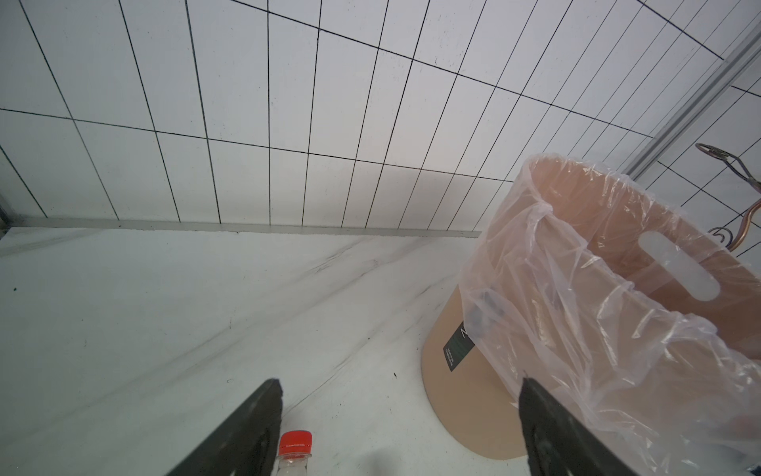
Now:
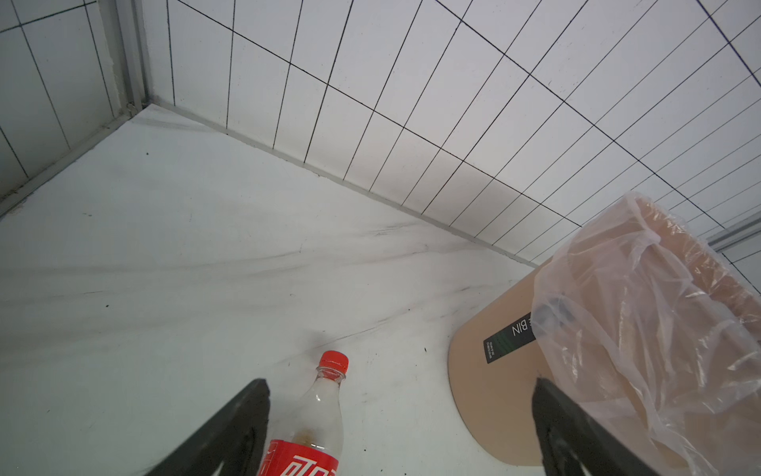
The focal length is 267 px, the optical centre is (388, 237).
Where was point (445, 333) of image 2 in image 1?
[414, 346]
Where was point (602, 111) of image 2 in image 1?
[498, 71]
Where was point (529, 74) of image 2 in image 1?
[412, 59]
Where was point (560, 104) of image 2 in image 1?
[455, 77]
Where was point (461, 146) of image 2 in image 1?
[375, 151]
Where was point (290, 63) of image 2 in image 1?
[156, 131]
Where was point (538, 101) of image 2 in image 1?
[432, 82]
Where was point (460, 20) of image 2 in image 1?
[318, 29]
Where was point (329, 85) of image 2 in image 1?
[210, 138]
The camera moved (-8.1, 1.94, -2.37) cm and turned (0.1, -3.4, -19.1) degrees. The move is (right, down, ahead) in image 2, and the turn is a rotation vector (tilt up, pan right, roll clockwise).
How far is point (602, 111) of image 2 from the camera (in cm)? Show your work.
Same point in image 1: (498, 71)
Lens distortion: small, but non-square pixels can throw off triangulation
Depth by eye ≈ 43.3 cm
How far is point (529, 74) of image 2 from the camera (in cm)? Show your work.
Same point in image 1: (412, 59)
Lens distortion: small, but non-square pixels can throw off triangulation
Depth by eye ≈ 39.8 cm
